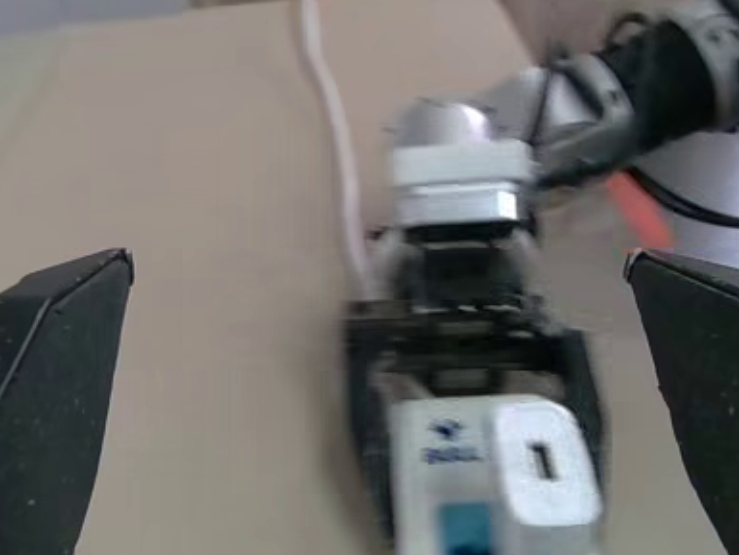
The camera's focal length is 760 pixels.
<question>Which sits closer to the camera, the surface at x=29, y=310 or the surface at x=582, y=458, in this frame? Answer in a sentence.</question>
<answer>The nearer one is the surface at x=29, y=310.</answer>
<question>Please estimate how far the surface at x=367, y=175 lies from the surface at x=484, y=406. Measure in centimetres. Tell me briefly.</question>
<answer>~21.4 centimeters</answer>
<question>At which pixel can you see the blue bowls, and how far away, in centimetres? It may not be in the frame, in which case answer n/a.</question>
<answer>n/a</answer>
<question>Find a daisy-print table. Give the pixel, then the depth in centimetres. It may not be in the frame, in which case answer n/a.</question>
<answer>n/a</answer>
